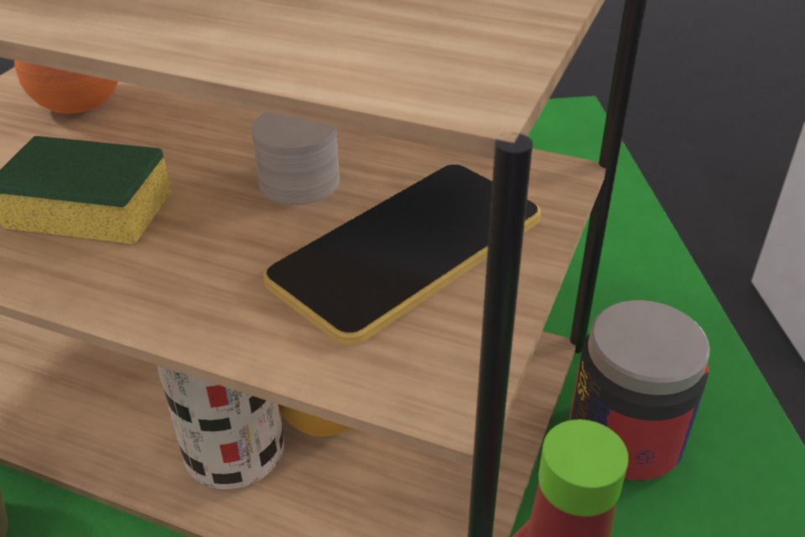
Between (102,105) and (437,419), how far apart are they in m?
0.38

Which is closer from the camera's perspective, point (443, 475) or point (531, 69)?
point (531, 69)

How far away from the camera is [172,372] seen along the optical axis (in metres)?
0.49

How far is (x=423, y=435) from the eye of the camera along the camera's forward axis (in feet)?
1.27

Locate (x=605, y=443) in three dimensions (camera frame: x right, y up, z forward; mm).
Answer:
(73, -63, 306)

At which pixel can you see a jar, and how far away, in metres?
[643, 382], 0.510 metres

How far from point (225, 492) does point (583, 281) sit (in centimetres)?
28.9

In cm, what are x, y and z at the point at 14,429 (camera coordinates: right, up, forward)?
(-27.4, -11.3, 60.0)

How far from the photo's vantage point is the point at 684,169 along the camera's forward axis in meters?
2.20

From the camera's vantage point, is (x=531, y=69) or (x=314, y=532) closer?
(x=531, y=69)

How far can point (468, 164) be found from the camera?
55.9 centimetres

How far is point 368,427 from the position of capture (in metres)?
0.40

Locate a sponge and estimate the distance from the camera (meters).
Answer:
[83,189], 0.482 meters

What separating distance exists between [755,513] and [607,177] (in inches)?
9.36

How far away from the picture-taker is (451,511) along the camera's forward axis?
545 millimetres

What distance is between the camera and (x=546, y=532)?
0.32 meters

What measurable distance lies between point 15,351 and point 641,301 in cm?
46.9

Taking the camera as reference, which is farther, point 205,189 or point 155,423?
point 155,423

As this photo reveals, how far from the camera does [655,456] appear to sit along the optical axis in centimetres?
54.8
